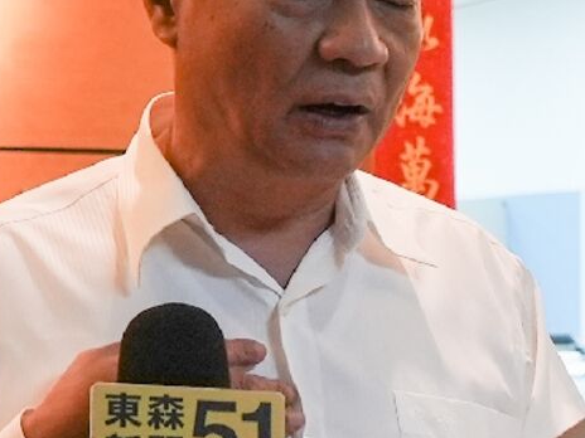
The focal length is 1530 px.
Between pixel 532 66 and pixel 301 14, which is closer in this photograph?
pixel 301 14

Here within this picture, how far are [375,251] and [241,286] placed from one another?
14cm

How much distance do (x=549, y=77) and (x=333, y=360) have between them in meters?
7.36

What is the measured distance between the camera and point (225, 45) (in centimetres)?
113

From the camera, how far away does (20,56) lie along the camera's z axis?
3.38 meters

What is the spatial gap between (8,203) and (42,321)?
16 centimetres

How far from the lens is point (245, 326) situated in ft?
4.06

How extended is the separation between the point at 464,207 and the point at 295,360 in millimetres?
7670

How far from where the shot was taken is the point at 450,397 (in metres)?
1.28

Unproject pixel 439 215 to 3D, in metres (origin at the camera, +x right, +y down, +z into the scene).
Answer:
(0.14, 0.00, 1.41)

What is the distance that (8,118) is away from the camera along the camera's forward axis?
11.0 feet

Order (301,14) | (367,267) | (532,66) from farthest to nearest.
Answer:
(532,66)
(367,267)
(301,14)

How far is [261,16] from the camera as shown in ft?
3.64

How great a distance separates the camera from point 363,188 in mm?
1386

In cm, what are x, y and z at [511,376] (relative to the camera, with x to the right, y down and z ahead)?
(19, 14, 134)

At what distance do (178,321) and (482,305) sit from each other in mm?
502

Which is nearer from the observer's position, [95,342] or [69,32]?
[95,342]

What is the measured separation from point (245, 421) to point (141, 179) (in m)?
0.40

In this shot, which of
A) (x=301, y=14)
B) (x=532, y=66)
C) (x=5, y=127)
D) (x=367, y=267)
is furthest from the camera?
(x=532, y=66)

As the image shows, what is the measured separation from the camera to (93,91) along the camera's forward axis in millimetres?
3447

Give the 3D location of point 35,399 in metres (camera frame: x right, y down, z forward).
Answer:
(-0.19, 0.14, 1.15)

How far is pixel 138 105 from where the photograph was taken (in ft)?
11.4
